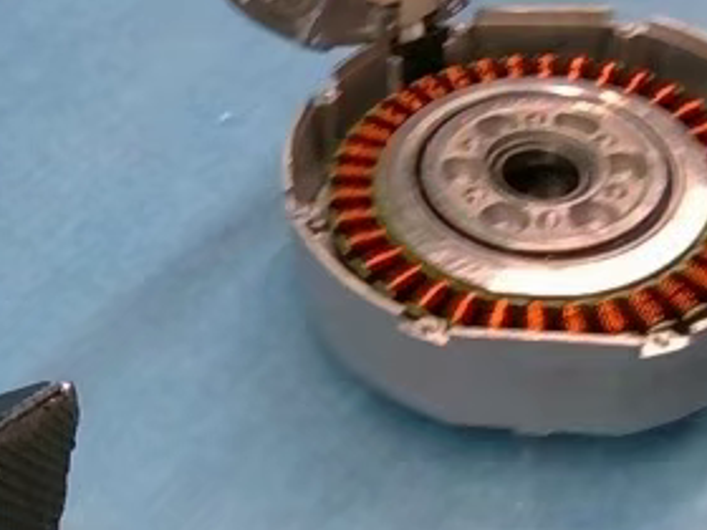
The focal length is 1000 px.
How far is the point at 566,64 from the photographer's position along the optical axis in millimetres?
192

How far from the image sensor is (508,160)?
174 millimetres

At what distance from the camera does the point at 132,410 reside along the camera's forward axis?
18.1 centimetres

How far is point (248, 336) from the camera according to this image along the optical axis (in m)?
0.191

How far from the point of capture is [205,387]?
7.21 inches

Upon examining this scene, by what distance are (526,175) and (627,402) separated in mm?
45

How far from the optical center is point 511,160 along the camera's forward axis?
175mm

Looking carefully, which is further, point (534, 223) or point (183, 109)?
point (183, 109)

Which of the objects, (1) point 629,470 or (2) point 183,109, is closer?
(1) point 629,470

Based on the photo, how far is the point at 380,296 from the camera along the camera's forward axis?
0.502 ft

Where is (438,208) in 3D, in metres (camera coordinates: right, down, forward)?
(0.014, -0.010, 0.169)

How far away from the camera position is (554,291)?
0.157m

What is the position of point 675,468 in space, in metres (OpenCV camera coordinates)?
(0.053, 0.034, 0.167)

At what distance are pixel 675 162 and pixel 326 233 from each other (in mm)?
60

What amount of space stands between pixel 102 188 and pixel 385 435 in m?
0.091

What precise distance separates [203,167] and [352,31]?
57 millimetres

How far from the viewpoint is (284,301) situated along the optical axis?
197mm

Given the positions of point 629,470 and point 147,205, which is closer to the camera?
point 629,470

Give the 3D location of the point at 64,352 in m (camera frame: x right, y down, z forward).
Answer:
(-0.056, 0.017, 0.191)

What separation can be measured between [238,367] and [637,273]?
0.073m

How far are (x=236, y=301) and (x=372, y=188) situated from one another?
0.133ft
